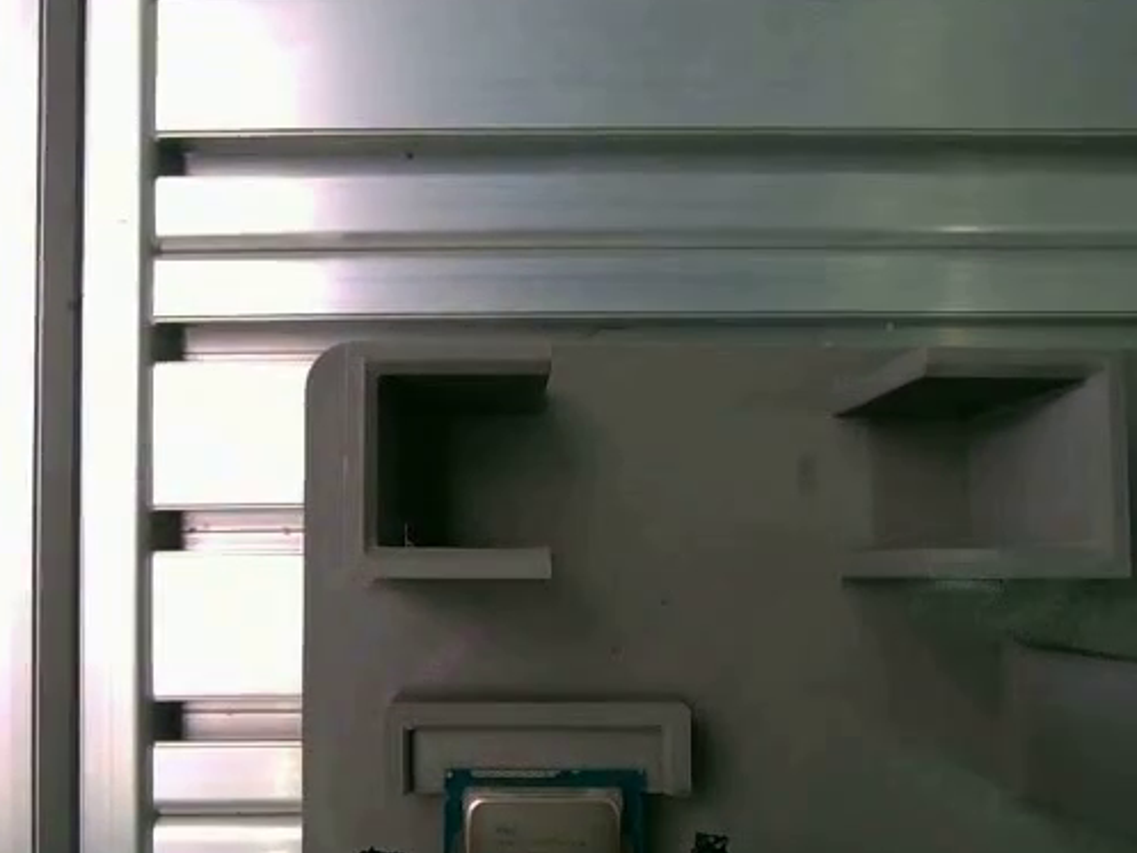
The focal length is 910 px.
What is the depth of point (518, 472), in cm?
18.3
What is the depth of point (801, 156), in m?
0.195
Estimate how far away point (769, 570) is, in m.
0.183
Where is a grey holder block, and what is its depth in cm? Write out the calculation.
Pixel: (996, 449)
Edges: (870, 463), (1124, 463)
Size in the image = 1124 - 870 = 254 px
Physical size ≈ 4.6 cm
Distance = focal length × physical size / size in the image = 910 × 4.6 / 254 = 16.5 cm
